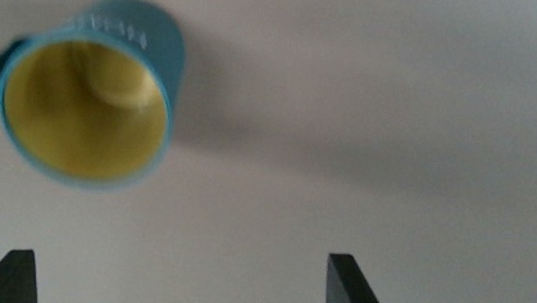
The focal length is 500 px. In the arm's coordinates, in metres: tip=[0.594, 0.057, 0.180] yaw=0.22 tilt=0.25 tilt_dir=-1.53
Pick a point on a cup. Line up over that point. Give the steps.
Cup: pixel (82, 93)
Where the gripper would land: (210, 80)
Gap right in the picture ≈ -0.081 m
Gap up in the picture ≈ -0.005 m
Picture right, in the arm's axes = (cos(yaw), sin(yaw)) = (cos(0.22), sin(0.22)) = (0.976, 0.218)
Picture up, in the arm's axes = (-sin(yaw), cos(yaw)) = (-0.218, 0.976)
Move = gap right · picture right + gap up · picture up = -0.081 · (0.976, 0.218) + (-0.005) · (-0.218, 0.976) = (-0.078, -0.023) m
Target = tip + move = (0.594, 0.057) + (-0.078, -0.023) = (0.516, 0.034) m
Distance to move = √((-0.078)² + (-0.023)²) = 0.081 m
Lined up before the move (within 0.02 m)? 0.081 ≥ 0.02, so no
